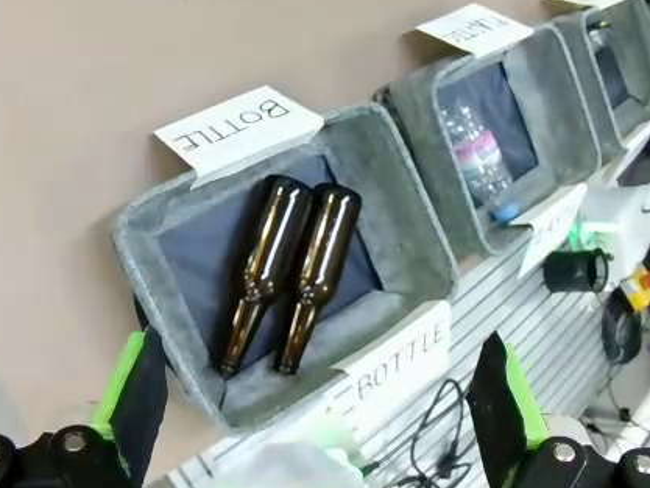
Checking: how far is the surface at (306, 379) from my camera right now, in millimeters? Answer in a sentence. Along the camera's viewing axis, the surface at (306, 379) is 518 mm out.
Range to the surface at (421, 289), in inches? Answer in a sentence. Looking through the camera, the surface at (421, 289) is about 23.3 in away.
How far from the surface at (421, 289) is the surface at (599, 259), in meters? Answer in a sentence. Between the surface at (599, 259) and the surface at (421, 289), the distance is 0.528 m.
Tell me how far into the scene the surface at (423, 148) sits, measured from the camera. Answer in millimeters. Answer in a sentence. From the lens, the surface at (423, 148) is about 607 mm away.
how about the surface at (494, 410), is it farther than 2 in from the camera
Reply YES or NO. YES
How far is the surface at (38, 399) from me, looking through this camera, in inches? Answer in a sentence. Along the camera's viewing axis, the surface at (38, 399) is 17.5 in out.
